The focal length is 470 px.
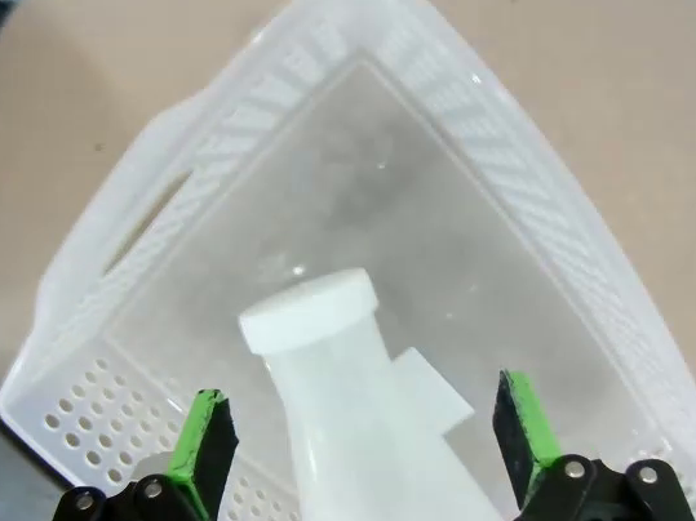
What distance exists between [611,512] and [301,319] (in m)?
0.11

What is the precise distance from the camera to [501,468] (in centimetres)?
23.6

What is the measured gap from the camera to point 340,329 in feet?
0.53

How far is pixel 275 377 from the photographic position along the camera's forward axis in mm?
168

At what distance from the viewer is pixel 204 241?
0.666 ft

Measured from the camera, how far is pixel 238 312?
213 millimetres

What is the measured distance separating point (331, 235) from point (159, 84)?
102mm

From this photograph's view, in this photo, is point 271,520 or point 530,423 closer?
point 530,423

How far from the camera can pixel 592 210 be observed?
12.3 cm

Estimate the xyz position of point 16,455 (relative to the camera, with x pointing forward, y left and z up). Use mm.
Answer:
(246, 232, -132)

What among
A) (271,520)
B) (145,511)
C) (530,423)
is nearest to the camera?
(145,511)

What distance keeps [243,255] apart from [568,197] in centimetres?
13.7

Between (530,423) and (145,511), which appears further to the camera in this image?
(530,423)

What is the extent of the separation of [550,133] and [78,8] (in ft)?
0.73

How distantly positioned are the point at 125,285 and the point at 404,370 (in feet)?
0.45

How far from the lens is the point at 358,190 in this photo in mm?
196

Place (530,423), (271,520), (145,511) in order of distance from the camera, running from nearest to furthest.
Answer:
(145,511)
(530,423)
(271,520)

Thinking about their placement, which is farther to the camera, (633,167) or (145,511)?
(633,167)

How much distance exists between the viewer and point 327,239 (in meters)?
0.20

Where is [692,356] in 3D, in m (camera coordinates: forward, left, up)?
(0.215, -0.200, -0.053)

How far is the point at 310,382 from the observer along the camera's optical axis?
163 millimetres

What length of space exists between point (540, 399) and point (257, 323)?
0.15 m

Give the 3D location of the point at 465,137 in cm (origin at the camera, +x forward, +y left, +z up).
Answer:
(18.0, -4.7, 5.0)
